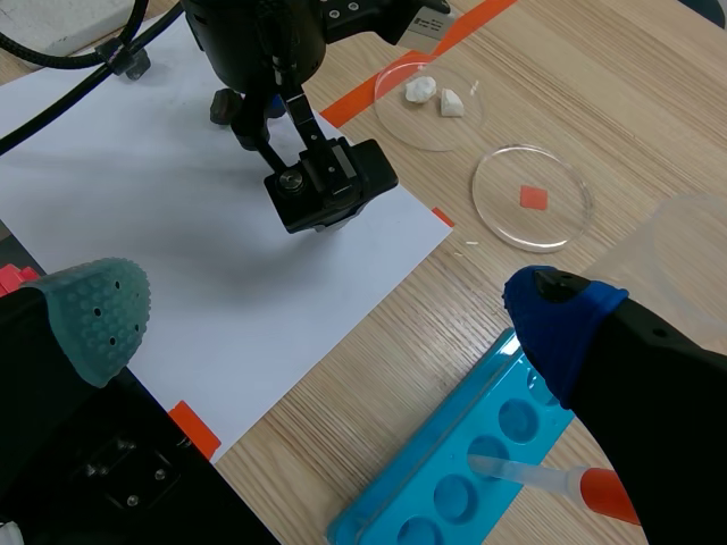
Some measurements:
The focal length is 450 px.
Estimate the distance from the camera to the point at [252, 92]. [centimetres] 20.9
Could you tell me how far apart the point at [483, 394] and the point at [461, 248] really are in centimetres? 10.4
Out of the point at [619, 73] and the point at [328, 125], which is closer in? point at [328, 125]
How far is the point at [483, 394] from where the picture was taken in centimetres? 25.7
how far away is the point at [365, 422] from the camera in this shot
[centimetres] 26.0
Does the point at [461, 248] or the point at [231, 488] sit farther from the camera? point at [461, 248]
